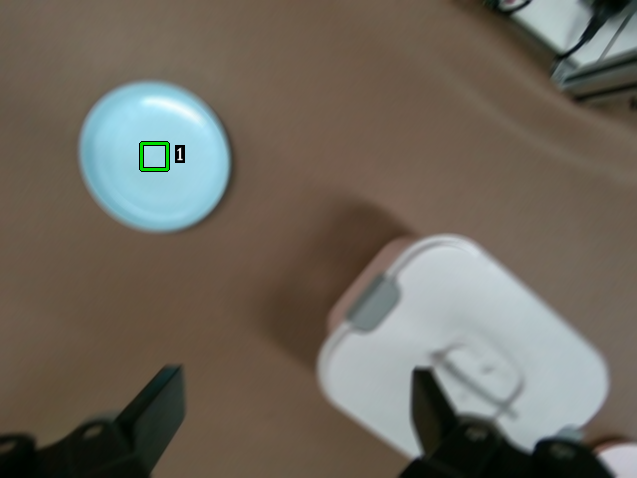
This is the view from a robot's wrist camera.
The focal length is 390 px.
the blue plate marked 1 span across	191 millimeters.
